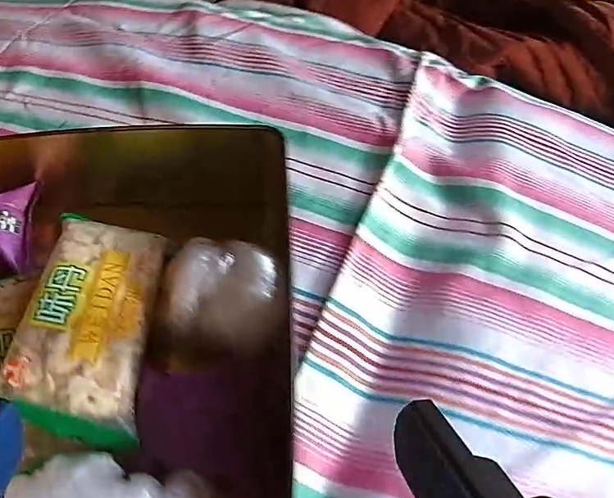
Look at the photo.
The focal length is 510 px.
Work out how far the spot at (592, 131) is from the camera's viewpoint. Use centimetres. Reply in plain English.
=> Relative to the camera, the spot at (592, 131) sits at a depth of 32.8 cm.
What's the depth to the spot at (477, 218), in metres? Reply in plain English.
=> The distance from the camera to the spot at (477, 218) is 0.264 m.
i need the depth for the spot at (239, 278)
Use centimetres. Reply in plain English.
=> Seen from the camera, the spot at (239, 278) lies at a depth of 17.5 cm.
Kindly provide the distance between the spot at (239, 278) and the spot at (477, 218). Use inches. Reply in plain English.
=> The spot at (239, 278) and the spot at (477, 218) sit about 5.9 in from each other.
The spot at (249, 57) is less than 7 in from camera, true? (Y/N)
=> N
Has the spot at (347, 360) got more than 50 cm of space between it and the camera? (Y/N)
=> N
